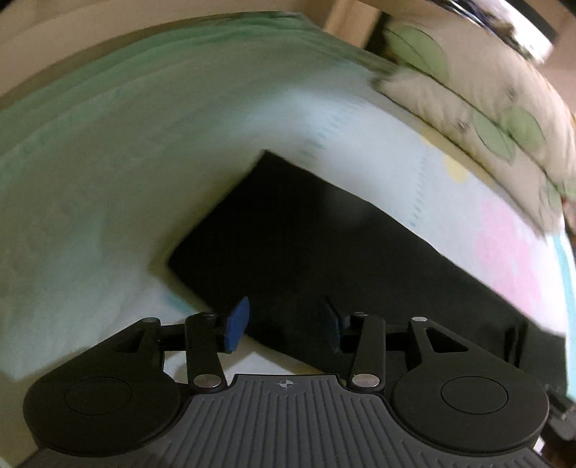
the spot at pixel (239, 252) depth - 17.6 cm
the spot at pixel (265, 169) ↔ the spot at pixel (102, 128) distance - 18.6 cm
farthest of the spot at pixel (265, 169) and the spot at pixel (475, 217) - the spot at pixel (475, 217)
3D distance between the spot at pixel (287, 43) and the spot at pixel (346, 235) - 54.7 cm
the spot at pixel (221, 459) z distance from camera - 3.7 cm
